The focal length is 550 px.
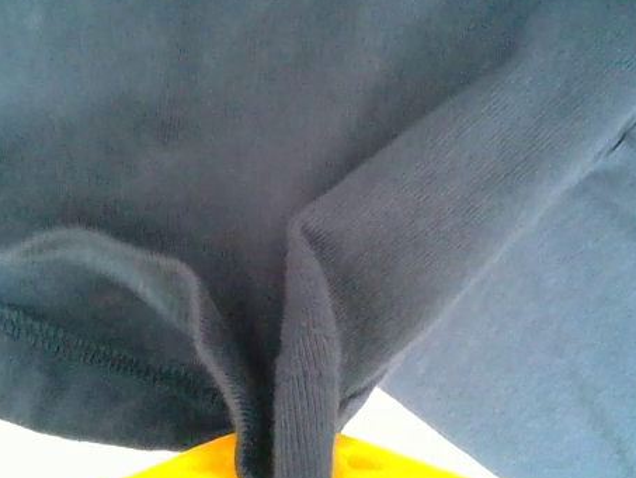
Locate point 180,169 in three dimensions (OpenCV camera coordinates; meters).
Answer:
(-0.031, -0.016, 0.123)

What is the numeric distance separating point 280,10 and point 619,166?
0.275ft

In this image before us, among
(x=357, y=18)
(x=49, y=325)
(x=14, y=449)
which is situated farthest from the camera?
(x=14, y=449)

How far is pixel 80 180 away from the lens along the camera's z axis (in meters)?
0.121

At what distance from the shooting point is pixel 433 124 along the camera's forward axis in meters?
0.112

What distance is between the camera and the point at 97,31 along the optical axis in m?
0.110

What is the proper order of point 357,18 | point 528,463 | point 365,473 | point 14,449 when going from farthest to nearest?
point 528,463
point 14,449
point 357,18
point 365,473

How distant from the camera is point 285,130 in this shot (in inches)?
4.73

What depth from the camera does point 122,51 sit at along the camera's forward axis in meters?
0.112

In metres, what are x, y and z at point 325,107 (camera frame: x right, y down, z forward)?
(0.001, -0.028, 0.118)

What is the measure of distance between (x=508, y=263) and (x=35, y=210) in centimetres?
11.6

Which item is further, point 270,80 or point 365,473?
point 270,80

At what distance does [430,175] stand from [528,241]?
0.046 meters

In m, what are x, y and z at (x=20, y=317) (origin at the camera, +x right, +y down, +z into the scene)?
(-0.075, 0.020, 0.133)

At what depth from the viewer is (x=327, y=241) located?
113 millimetres

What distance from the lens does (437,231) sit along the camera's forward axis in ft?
0.363

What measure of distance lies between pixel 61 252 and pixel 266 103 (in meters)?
0.059

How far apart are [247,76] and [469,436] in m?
0.126

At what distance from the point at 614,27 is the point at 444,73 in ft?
0.100

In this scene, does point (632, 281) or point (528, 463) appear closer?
point (632, 281)

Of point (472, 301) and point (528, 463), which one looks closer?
point (472, 301)

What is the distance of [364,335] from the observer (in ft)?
0.362

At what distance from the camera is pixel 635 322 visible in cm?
15.7
